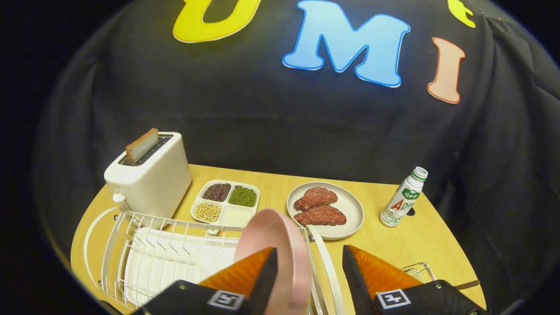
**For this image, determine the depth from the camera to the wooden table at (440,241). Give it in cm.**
35.0 cm

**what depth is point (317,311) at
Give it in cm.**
20.0 cm

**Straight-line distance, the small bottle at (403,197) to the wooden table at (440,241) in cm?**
24.0 cm

